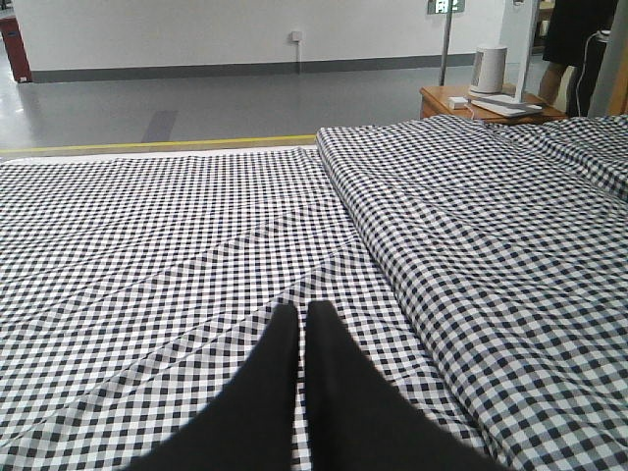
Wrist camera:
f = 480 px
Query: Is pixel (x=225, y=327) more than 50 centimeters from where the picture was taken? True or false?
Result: true
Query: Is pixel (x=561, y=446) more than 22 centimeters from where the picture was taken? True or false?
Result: true
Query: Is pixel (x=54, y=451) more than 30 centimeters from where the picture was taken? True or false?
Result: true
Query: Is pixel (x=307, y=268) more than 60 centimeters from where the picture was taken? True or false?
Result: true
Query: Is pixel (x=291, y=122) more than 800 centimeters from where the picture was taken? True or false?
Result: false
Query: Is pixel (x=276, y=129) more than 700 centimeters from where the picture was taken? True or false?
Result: false
